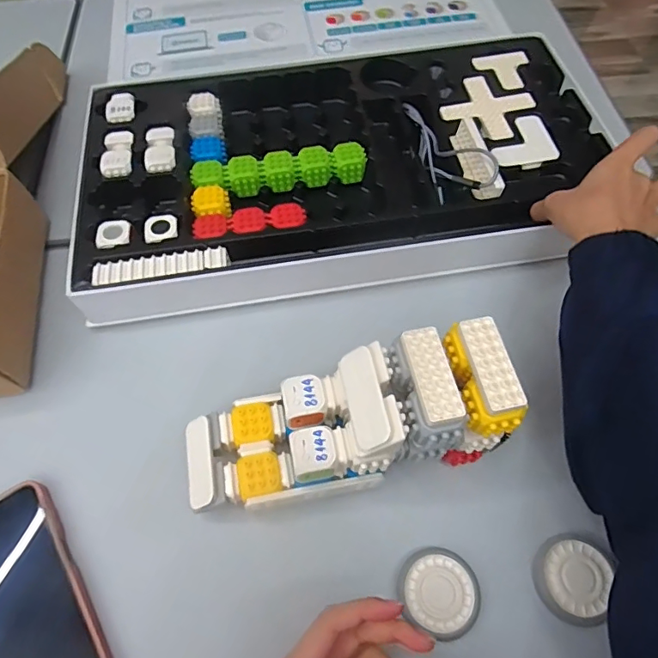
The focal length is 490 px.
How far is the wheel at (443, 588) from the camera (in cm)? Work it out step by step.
Edges: (438, 547), (438, 640)
Physical size ≈ 6.9 cm
Size in the image = 640 − 547 = 93 px
Distance from the camera = focal length × physical size / size in the image = 490 × 6.9 / 93 = 36.4 cm
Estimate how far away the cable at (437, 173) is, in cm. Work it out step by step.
Edges: (402, 106), (444, 200)
Physical size ≈ 10.8 cm
Size in the image = √((444 − 402)² + (200 − 106)²) = 103 px
Distance from the camera = focal length × physical size / size in the image = 490 × 10.8 / 103 = 51.4 cm
